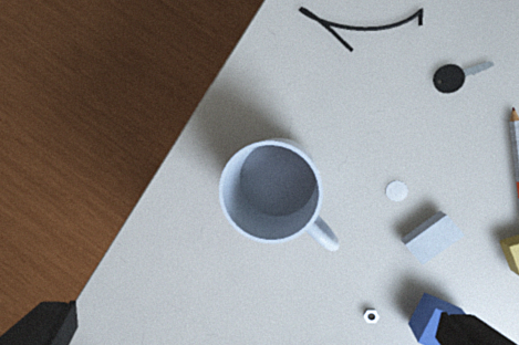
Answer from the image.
Input: Camera view: the block at x=432, y=237 left or right of the gripper?
Output: Right
Input: sideways offset the key vs gripper
No need to be exact.
Output: 204 millimeters to the right
Input: how far r the fingers from the cube at x=429, y=319
No need to be exact.
Output: 347 millimeters
Input: Do I correct left or right to get aligned with the nut?
Output: Right
Input: Which way, up or down in its own camera frame, should the end effector shift to point directly at the nut?
Output: Down
Input: What is the fingertip distance to the coin? No need to be exact.
Output: 344 millimeters
